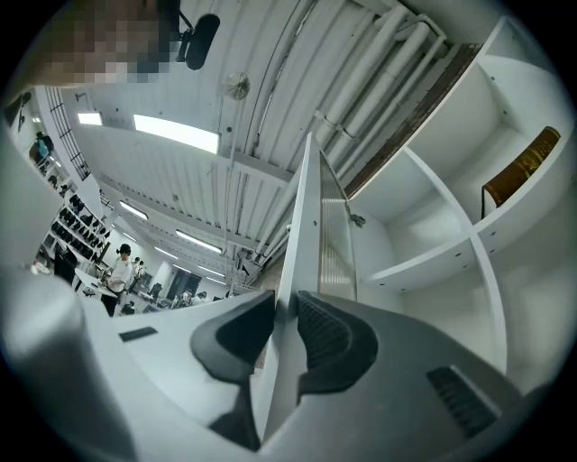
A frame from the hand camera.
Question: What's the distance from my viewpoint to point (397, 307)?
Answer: About 29.8 centimeters

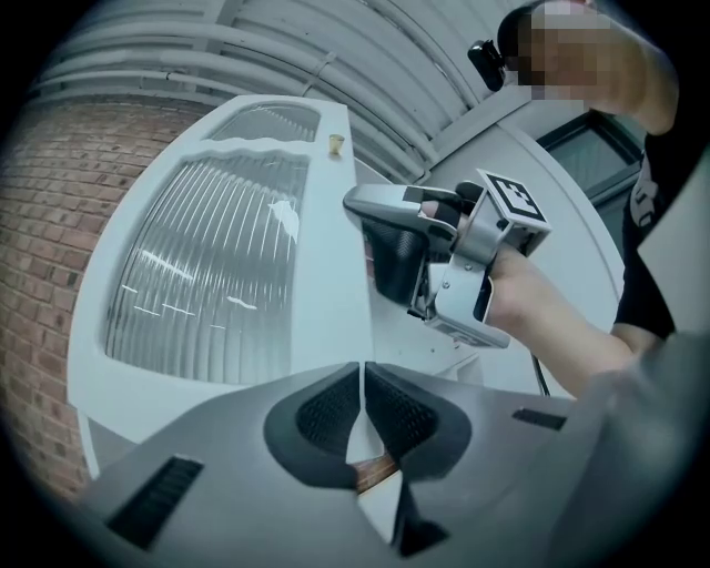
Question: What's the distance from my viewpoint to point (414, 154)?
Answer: About 105.3 centimeters

